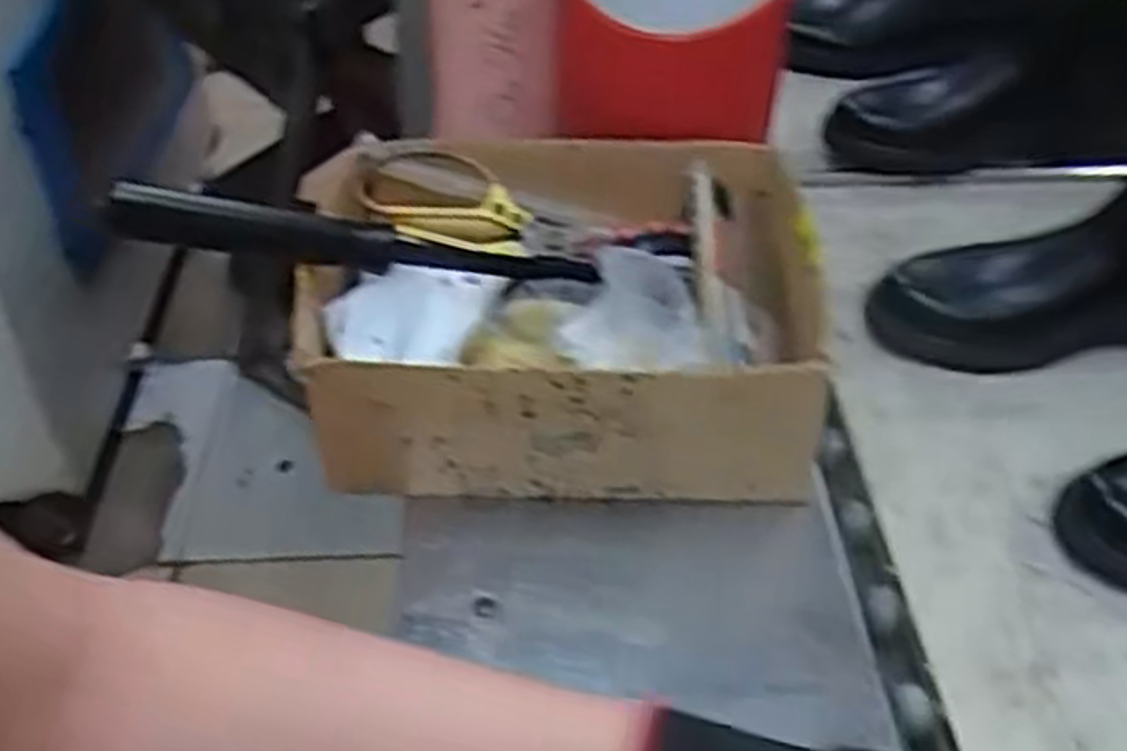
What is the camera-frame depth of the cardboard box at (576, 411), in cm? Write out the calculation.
Edge pixels: (292, 313), (827, 323)
True span parallel to the image plane ~ 30.7 cm
Span in pixels = sqrt((827 - 292)**2 + (323 - 313)**2) = 535 px
Focal length ~ 1130 px
Distance = focal length * true span / span in pixels = 1130 * 30.7 / 535 = 64.8 cm
